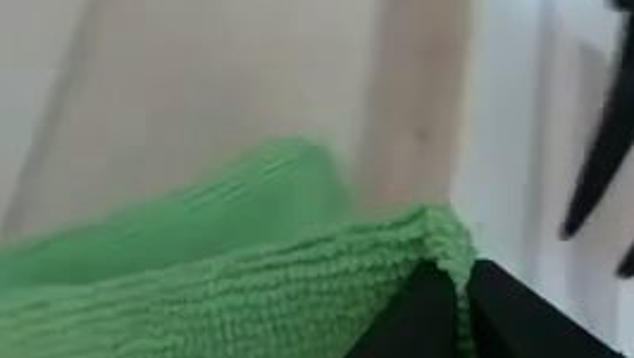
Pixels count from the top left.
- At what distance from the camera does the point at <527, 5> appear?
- 31.5 centimetres
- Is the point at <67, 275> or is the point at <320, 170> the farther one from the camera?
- the point at <320, 170>
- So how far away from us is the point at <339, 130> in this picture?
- 25.1 centimetres
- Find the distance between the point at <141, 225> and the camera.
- 20.5 centimetres
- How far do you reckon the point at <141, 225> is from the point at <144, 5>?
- 6.7 centimetres
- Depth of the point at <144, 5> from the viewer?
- 22.8 centimetres
